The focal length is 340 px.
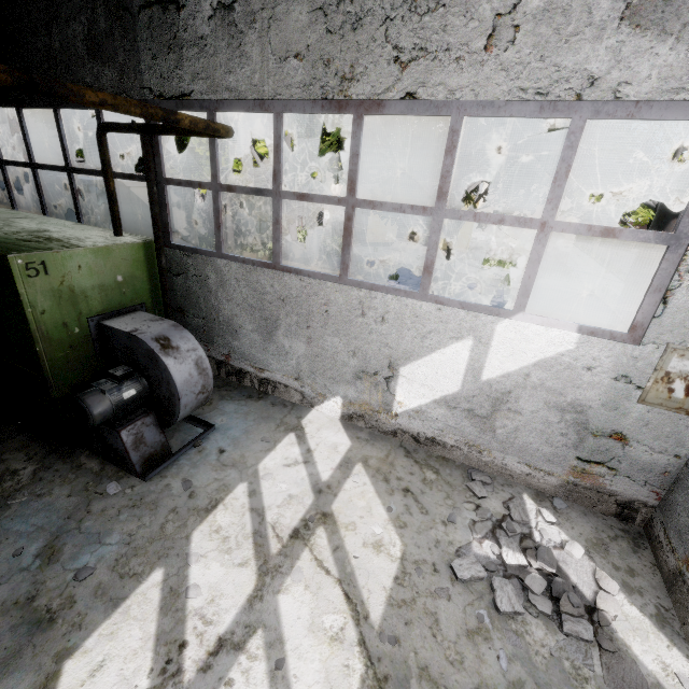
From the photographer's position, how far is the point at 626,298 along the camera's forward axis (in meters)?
5.68

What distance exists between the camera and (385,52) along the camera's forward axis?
13.9ft

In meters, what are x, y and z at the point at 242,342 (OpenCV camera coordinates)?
(-2.06, -0.03, 6.99)

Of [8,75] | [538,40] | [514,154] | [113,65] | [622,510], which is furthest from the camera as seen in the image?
[514,154]

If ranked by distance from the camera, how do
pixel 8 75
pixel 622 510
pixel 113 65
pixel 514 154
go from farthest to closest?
pixel 514 154 > pixel 113 65 > pixel 622 510 > pixel 8 75

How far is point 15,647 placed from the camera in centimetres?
313

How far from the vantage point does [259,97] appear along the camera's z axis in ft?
16.7

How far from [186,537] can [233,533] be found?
0.54 meters

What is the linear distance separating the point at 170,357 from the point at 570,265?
101ft

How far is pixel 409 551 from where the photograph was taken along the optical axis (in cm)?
430

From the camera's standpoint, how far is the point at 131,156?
20.9 meters

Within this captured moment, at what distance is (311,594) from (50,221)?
747 centimetres

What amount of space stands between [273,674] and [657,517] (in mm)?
5174

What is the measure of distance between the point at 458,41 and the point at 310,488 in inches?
234

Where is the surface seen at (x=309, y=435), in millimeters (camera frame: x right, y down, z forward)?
(-620, 1611, 6102)

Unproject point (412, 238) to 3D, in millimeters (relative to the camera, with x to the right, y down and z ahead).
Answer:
(6133, -9513, 30906)

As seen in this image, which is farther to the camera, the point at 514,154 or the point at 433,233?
the point at 514,154

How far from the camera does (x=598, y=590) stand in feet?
13.3

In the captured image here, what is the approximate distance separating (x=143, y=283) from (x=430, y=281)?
4.52 m

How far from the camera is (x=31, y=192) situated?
1476 centimetres

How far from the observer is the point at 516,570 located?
4.20m

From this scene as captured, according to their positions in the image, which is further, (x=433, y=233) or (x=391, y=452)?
(x=391, y=452)
